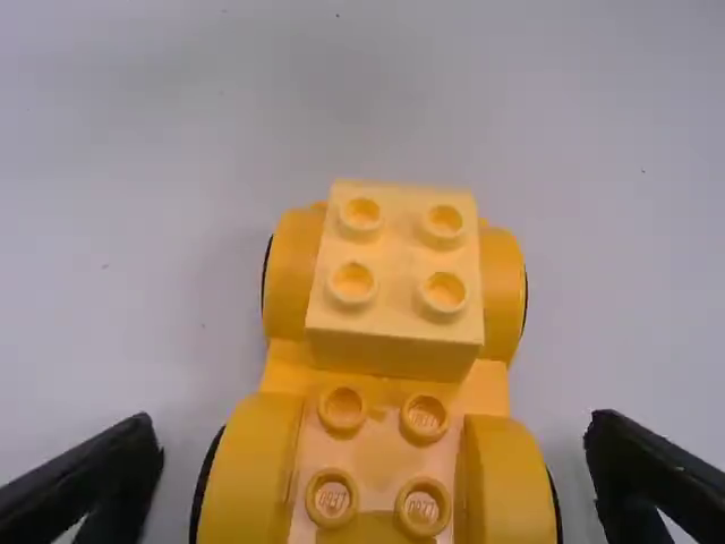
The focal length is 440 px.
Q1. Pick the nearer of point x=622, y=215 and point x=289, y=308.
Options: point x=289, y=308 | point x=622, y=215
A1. point x=289, y=308

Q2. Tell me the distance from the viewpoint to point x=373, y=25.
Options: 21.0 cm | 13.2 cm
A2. 21.0 cm

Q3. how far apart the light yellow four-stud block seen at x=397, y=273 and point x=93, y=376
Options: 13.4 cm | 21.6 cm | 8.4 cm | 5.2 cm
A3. 8.4 cm

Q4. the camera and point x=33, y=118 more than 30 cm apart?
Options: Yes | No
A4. No

